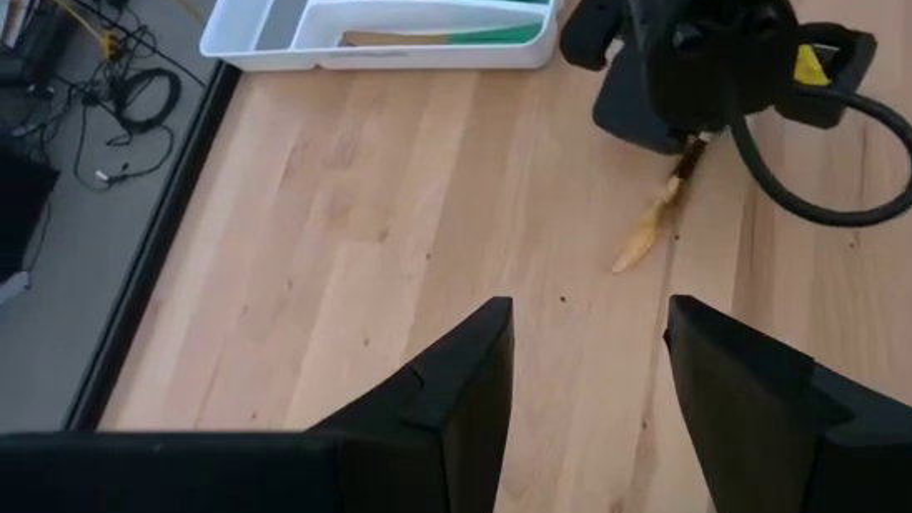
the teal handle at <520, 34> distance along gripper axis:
40.5 centimeters.
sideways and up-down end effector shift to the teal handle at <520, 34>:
Left 2.6 centimeters and up 5.6 centimeters.
